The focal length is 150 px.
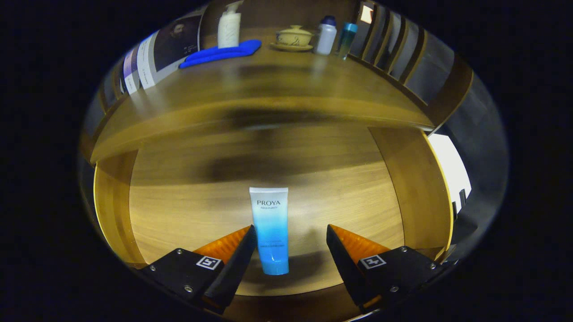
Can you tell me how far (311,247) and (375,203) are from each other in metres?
0.13

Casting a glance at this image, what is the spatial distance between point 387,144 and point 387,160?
3.5cm

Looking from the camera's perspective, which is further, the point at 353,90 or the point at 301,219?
the point at 301,219

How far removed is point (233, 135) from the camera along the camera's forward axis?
0.21m

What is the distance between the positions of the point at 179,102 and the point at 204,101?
0.111 ft

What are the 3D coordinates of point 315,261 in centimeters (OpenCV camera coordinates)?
(3.3, 14.6, 15.6)

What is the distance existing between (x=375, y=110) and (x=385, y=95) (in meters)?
0.07

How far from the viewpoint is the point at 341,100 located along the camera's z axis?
0.12 metres

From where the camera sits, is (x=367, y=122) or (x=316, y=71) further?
(x=316, y=71)

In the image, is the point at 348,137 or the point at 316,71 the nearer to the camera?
the point at 316,71

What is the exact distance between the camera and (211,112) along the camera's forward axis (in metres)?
0.09

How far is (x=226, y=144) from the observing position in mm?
202

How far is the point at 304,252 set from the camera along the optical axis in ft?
0.53

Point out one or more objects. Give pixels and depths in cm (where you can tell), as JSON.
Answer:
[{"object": "blue folded cloth", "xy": [221, 52]}, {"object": "wooden countertop", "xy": [277, 84], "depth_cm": 11.7}, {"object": "saucer", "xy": [290, 48]}, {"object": "white-to-blue plastic cosmetic tube", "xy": [271, 230]}, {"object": "teal bottle", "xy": [347, 40]}, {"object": "white pump bottle", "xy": [229, 26]}]

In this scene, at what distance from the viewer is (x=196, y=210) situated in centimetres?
15.7

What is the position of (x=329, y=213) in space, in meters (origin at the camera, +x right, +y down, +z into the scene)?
(0.052, 0.073, 0.184)

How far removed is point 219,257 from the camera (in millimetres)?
75

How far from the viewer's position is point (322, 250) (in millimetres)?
164
